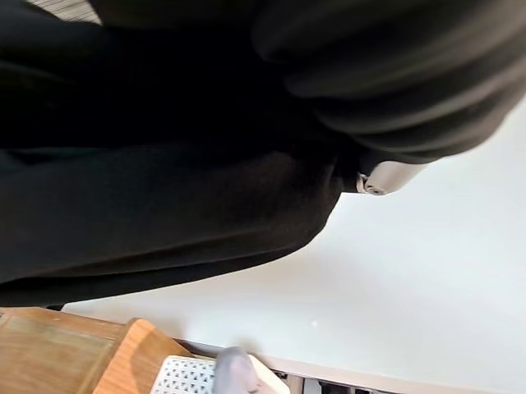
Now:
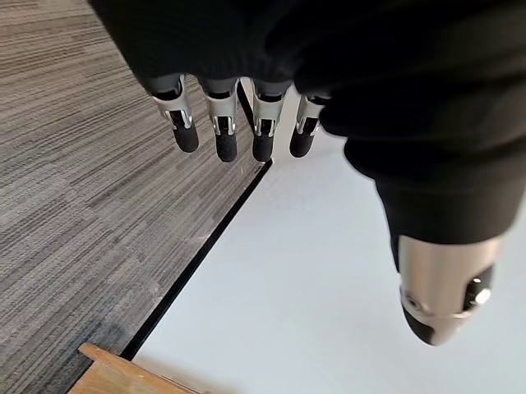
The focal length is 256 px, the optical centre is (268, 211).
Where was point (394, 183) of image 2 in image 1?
on the gripper
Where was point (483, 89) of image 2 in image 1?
on the gripper
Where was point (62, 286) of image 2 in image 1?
out of view
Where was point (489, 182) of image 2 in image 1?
on the gripper
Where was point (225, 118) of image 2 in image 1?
moved
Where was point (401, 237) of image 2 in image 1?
on the gripper
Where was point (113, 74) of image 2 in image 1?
out of view
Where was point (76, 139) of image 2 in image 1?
out of view
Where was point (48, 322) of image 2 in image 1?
out of view
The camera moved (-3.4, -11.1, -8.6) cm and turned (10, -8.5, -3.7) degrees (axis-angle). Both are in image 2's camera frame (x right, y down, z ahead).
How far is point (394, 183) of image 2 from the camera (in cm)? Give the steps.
Same point in image 1: it moves with the camera, so can't triangulate
Estimated depth ≈ 7.2 cm
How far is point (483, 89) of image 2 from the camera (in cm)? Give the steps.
Same point in image 1: it moves with the camera, so can't triangulate
Estimated depth ≈ 4.9 cm
